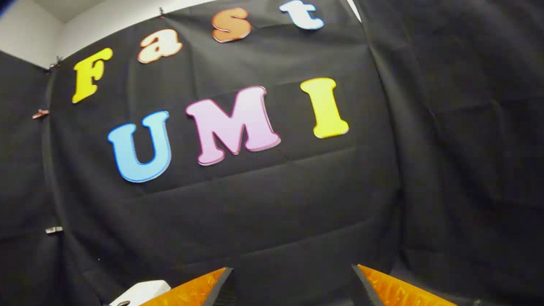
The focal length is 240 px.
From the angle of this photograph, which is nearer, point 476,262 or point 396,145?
point 476,262

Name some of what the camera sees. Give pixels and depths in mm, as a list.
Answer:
- black cloth wall (272, 214): 924 mm

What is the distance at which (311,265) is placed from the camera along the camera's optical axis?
90.2 centimetres

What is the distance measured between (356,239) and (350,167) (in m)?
0.371

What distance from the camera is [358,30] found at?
121.5 cm

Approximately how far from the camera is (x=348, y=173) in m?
0.981

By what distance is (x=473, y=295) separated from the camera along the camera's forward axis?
1.697 ft

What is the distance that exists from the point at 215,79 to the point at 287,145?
0.517 m

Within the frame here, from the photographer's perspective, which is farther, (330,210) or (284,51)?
(284,51)

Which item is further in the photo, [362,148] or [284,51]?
[284,51]

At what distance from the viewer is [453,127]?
69.3 centimetres

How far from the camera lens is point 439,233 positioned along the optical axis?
2.517 ft

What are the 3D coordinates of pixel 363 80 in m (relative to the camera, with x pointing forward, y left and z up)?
(1.096, -0.452, 0.432)

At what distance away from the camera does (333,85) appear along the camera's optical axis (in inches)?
42.89

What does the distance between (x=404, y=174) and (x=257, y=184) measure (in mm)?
672

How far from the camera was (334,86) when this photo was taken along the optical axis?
108.8 cm

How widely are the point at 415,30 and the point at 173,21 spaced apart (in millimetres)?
1352

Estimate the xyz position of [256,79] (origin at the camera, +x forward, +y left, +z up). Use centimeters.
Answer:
(109.1, 8.1, 40.3)
